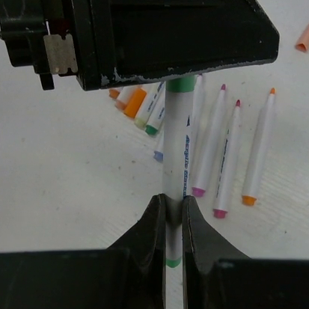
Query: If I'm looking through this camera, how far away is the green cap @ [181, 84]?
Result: 4.7 in
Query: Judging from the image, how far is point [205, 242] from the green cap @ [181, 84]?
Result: 2.5 in
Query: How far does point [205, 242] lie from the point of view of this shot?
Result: 3.4 in
